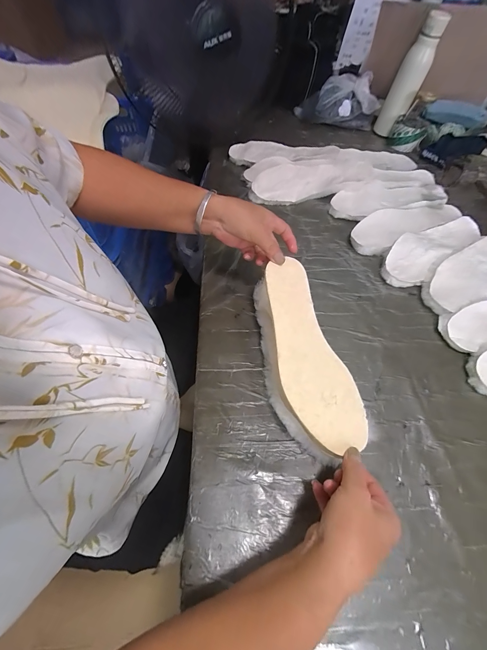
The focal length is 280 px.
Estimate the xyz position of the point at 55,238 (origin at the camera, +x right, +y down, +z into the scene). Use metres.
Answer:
(-0.162, -0.074, 0.242)

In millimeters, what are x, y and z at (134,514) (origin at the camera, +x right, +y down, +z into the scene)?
(-133, 231, 343)

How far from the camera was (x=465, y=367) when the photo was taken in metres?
0.421

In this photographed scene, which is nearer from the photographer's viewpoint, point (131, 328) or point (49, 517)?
point (49, 517)

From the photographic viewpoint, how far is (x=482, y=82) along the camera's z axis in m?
0.627

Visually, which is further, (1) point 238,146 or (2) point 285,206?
(1) point 238,146

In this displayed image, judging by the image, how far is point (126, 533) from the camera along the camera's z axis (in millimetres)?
336

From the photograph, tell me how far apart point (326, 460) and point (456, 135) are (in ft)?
2.855

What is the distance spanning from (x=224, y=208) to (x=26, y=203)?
0.730 feet

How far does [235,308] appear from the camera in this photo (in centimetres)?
46.4

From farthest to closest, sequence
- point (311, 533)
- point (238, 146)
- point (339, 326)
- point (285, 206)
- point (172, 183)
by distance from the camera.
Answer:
1. point (238, 146)
2. point (285, 206)
3. point (339, 326)
4. point (172, 183)
5. point (311, 533)

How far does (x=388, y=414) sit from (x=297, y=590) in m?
0.246

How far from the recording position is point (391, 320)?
0.472m

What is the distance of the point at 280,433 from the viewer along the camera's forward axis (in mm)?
364

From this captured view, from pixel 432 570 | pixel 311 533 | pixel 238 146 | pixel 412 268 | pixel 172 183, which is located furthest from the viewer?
pixel 238 146

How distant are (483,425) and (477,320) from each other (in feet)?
0.550

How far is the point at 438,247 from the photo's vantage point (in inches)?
21.00

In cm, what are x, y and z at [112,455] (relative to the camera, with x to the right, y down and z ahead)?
(-10.6, 10.6, 22.6)

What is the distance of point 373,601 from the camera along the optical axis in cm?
28.0

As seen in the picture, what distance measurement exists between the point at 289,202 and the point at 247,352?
14.67 inches

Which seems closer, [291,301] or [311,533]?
[311,533]

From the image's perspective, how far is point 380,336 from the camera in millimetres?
452
